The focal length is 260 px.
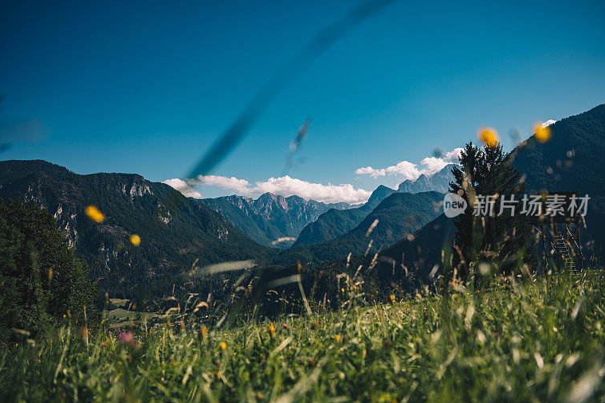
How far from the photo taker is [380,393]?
1.64m

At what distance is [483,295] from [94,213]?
636 cm

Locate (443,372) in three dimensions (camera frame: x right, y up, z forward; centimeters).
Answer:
(87, -106, 159)

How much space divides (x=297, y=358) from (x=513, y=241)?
21.1 meters

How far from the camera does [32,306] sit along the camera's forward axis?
16.2 metres

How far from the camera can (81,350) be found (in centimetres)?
296

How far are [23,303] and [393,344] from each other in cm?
2413

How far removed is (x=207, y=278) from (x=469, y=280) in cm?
390

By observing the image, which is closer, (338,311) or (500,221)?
(338,311)

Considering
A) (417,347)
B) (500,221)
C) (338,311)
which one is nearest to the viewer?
(417,347)

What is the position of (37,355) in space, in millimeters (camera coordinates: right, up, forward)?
(-2990, -1744, 2873)

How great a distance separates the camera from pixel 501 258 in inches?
236

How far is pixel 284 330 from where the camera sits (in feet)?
10.2

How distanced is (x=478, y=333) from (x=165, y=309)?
5056 millimetres

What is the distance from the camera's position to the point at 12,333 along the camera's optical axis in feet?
53.1

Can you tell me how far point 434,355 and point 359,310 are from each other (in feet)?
8.09

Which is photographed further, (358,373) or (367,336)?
(367,336)

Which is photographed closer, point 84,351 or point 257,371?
point 257,371

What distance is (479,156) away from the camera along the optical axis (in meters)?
19.7

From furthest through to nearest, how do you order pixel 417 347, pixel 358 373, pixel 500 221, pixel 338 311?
pixel 500 221
pixel 338 311
pixel 417 347
pixel 358 373

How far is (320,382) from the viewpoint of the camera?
1.85 meters

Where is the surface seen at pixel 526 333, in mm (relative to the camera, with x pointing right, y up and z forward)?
(1921, -1139, 2219)

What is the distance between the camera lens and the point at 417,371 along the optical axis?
1979 mm
